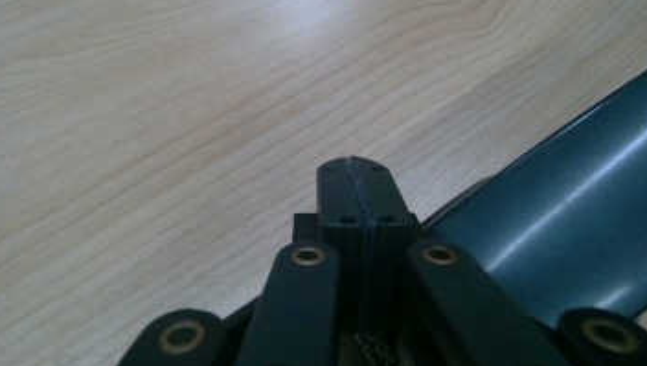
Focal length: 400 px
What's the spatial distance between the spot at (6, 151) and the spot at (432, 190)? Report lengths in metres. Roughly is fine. About 0.20 m apart.
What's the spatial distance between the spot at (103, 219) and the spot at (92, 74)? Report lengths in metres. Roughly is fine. About 0.09 m apart.
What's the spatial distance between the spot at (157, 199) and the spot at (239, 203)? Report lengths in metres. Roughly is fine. About 0.04 m apart.
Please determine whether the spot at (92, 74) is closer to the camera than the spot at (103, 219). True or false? False
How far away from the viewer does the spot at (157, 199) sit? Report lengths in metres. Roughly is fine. The depth is 0.17 m.
